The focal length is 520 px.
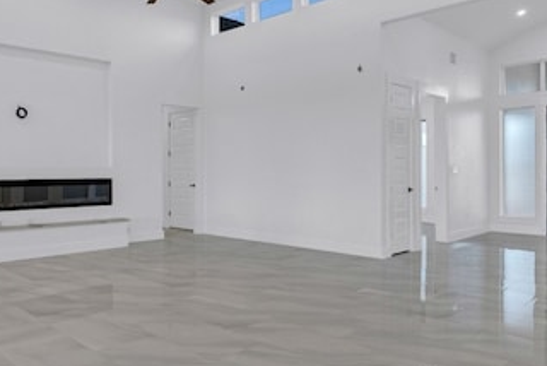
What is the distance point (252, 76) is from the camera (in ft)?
29.7

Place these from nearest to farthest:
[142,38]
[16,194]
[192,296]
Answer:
[192,296], [16,194], [142,38]

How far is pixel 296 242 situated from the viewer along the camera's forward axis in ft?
27.5

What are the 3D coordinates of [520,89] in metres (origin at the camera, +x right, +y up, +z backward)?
(4.57, 1.77, -10.42)

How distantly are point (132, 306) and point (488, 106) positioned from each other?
8.47 meters

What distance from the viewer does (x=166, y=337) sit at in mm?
3766

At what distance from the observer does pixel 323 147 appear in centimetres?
806

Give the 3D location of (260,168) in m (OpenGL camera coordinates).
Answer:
(-0.26, 0.25, -8.96)

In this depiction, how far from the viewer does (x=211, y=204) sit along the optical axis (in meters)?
9.81

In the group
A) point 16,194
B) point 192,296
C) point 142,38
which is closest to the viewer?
point 192,296

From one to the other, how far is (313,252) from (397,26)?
349cm

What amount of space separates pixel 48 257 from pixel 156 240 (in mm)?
2191

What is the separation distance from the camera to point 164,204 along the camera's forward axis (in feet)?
35.4

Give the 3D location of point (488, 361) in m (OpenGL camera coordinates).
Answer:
(1.34, -1.14, -3.56)

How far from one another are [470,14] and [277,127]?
3431 millimetres

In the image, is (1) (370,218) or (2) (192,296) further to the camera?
(1) (370,218)

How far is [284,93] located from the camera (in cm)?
858

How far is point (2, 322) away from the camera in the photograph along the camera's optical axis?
4004 millimetres

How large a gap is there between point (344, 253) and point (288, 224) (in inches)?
48.2

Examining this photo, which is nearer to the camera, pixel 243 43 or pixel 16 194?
pixel 16 194

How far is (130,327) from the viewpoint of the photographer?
3.97m

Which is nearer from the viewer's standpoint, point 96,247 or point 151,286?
point 151,286

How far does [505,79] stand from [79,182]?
8.10m
